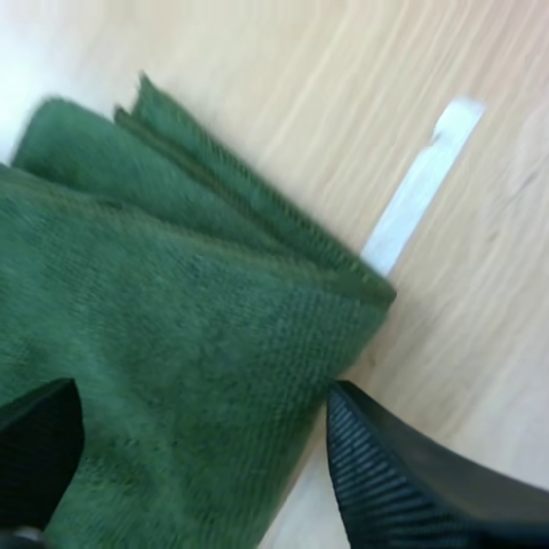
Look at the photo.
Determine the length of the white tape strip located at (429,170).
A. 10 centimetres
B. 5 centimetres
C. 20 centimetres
B.
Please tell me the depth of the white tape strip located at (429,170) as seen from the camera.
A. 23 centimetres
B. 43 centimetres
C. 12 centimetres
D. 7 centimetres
C.
